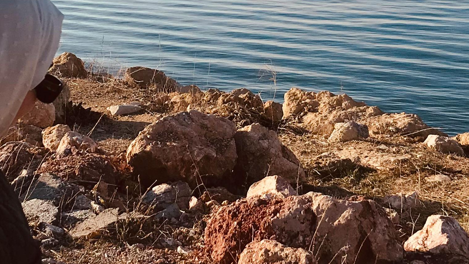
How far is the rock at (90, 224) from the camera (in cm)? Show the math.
Edges: (69, 234), (118, 218)
True size ≈ 33.1 cm
Size in pixels = sqrt((118 - 69)^2 + (234 - 218)^2) = 52 px
Focal length ≈ 850 px
Distance = focal length * true size / size in pixels = 850 * 33.1 / 52 = 541.1 cm
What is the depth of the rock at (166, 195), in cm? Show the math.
Edges: (142, 195), (191, 196)
True size ≈ 34.3 cm
Size in pixels = sqrt((191 - 142)^2 + (196 - 195)^2) = 49 px
Distance = focal length * true size / size in pixels = 850 * 34.3 / 49 = 595.0 cm
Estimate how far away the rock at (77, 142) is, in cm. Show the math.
Edges: (56, 150), (98, 145)
True size ≈ 33.0 cm
Size in pixels = sqrt((98 - 56)^2 + (150 - 145)^2) = 42 px
Distance = focal length * true size / size in pixels = 850 * 33.0 / 42 = 667.9 cm
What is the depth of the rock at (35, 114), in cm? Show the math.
Edges: (17, 118), (55, 118)
True size ≈ 36.3 cm
Size in pixels = 55 - 17 = 38 px
Distance = focal length * true size / size in pixels = 850 * 36.3 / 38 = 812.0 cm
